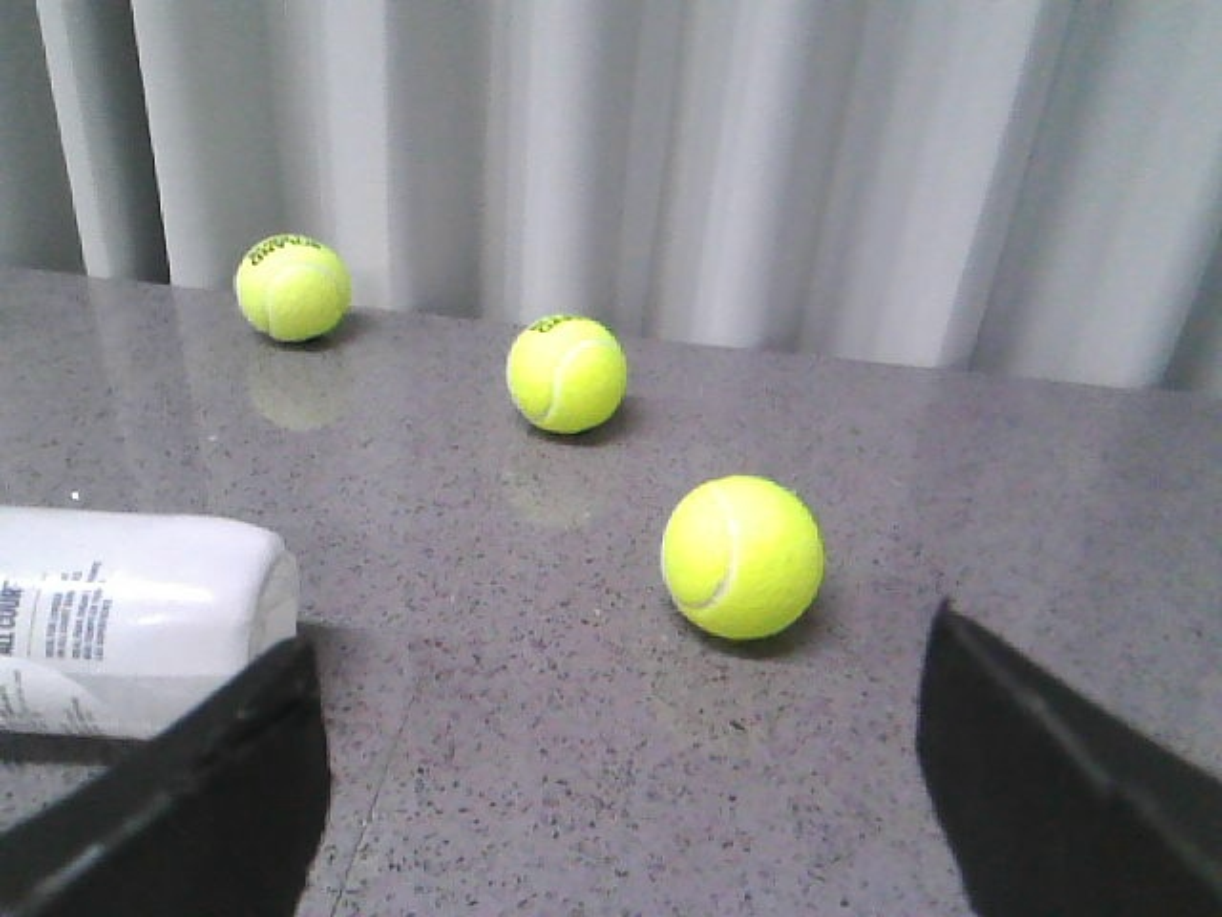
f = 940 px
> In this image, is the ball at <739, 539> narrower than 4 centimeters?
no
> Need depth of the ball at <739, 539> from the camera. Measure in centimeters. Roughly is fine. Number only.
37
